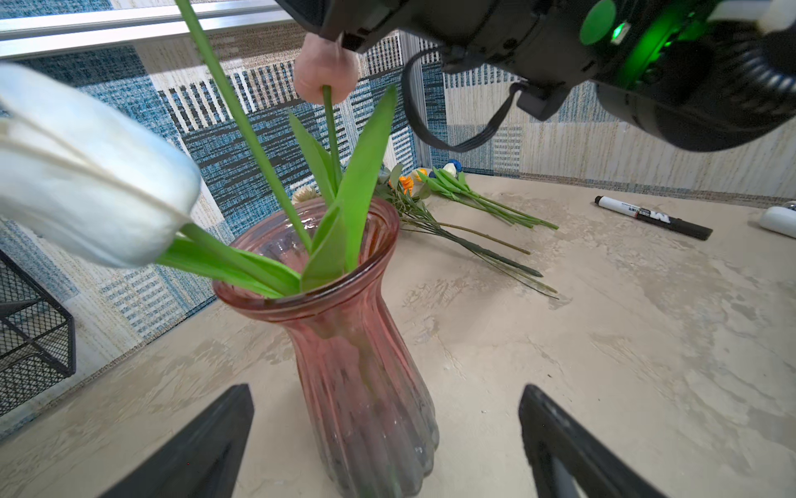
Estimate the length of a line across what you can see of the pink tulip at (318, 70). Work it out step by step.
Actual size ≈ 3.4 cm
Edge pixels: (294, 62), (356, 83)
Apparent size = √((356 - 294)² + (83 - 62)²) = 65 px
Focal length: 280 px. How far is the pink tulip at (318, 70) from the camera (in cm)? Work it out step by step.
Distance from the camera = focal length × actual size / apparent size = 280 × 3.4 / 65 = 14.6 cm
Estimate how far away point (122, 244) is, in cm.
7.4
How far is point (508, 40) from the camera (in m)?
0.12
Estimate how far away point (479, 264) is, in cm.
43.2
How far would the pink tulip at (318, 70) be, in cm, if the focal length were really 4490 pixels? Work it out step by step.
Distance from the camera = focal length × actual size / apparent size = 4490 × 3.4 / 65 = 234.9 cm
